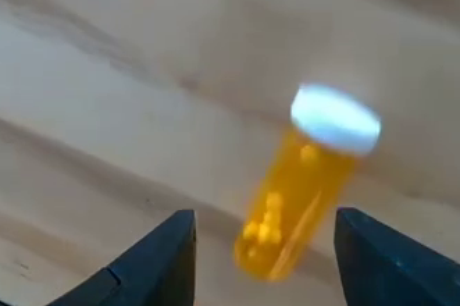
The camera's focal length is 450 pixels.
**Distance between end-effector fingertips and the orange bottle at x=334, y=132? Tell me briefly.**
Close to 5.0 cm.

